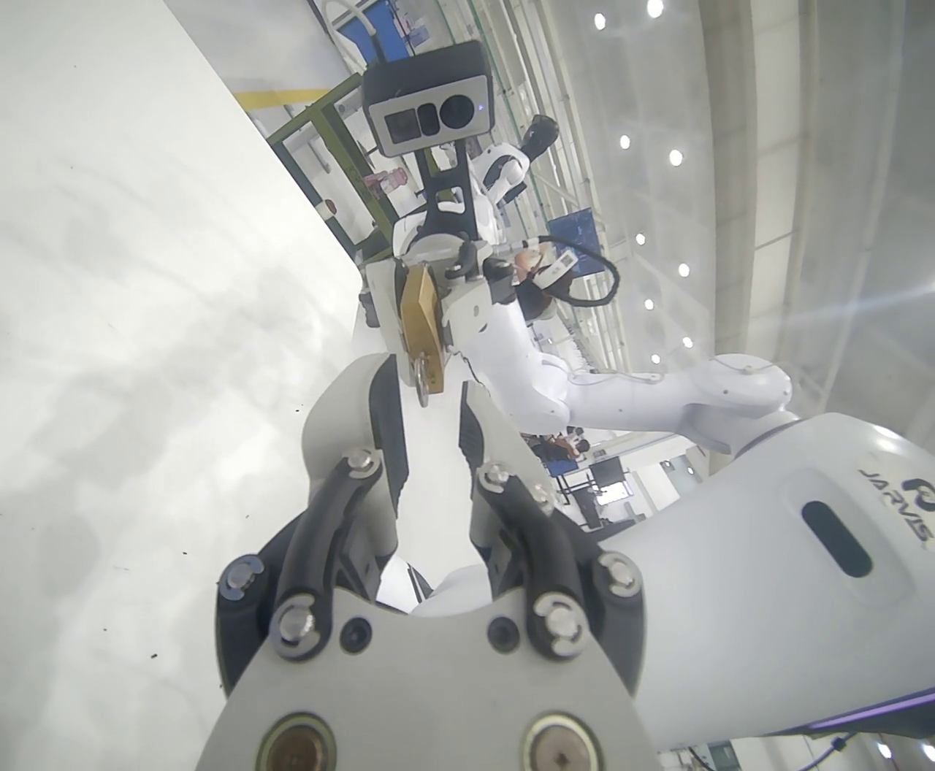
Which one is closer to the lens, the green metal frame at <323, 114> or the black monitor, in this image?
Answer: The green metal frame.
